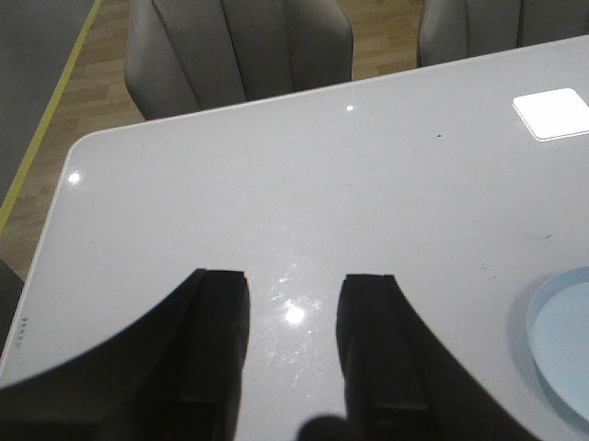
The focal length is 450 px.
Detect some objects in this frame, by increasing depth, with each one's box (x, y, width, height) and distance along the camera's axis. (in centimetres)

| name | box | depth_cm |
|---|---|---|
| light blue plate | [526, 267, 63, 154] | 48.8 |
| gray chair | [418, 0, 171, 66] | 90.3 |
| gray chair | [125, 0, 228, 119] | 102.5 |

